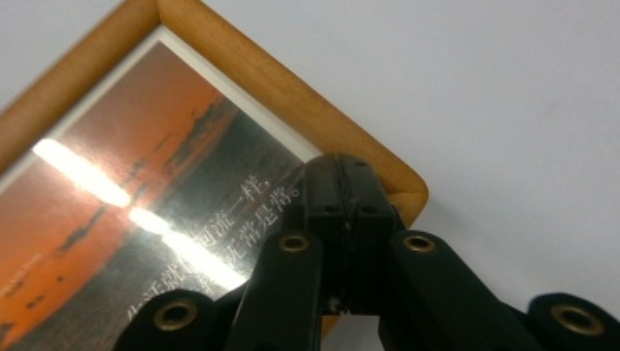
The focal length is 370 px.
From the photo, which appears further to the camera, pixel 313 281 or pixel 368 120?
pixel 368 120

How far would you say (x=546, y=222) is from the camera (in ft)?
0.495

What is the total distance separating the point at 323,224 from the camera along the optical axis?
0.078 metres

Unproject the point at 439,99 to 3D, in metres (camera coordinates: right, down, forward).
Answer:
(0.064, -0.038, 0.183)

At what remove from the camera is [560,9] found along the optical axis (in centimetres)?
20.8

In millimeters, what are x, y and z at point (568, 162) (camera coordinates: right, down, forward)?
(114, -6, 163)

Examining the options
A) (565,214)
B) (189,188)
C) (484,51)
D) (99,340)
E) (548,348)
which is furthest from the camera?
(484,51)

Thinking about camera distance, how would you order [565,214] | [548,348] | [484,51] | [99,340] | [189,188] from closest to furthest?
1. [548,348]
2. [99,340]
3. [189,188]
4. [565,214]
5. [484,51]

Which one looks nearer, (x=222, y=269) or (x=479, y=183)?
(x=222, y=269)

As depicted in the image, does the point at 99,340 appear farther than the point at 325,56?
No

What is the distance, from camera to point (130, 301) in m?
0.114

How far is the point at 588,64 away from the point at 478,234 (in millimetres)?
116

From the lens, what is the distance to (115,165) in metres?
0.133

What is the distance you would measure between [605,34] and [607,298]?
143 mm

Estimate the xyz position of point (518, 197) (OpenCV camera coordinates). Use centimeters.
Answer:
(8.8, 0.9, 15.7)

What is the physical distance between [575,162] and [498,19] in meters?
0.094

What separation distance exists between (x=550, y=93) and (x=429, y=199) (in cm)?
8.7

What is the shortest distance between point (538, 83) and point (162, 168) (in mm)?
182

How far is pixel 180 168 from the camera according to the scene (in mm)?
134

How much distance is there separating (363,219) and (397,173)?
58 millimetres

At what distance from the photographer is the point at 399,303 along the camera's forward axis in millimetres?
68

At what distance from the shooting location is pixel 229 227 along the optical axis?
12.5 cm

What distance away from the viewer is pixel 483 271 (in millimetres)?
143
